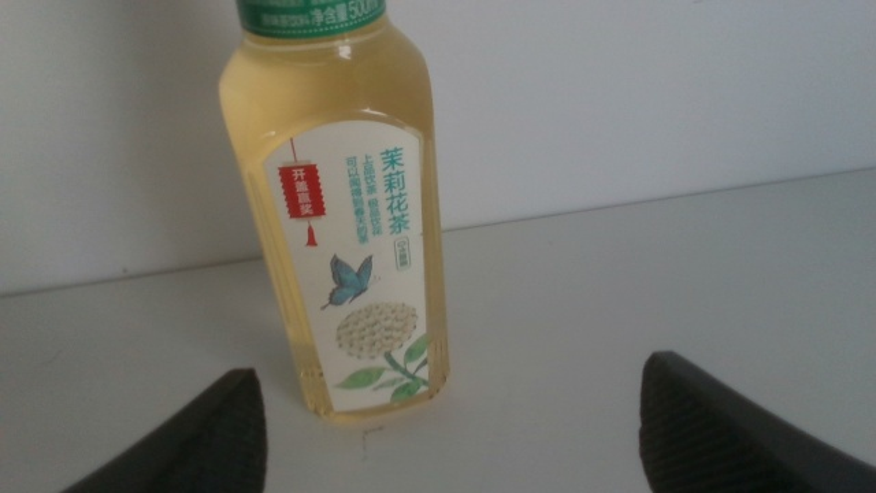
[request] After a 5 inches push forward along its pointing axis, is the end effector still shy of the yellow bottle? Return a boolean.
[reply] false
[request] is the yellow bottle on the gripper's right side
Return a boolean.
[reply] false
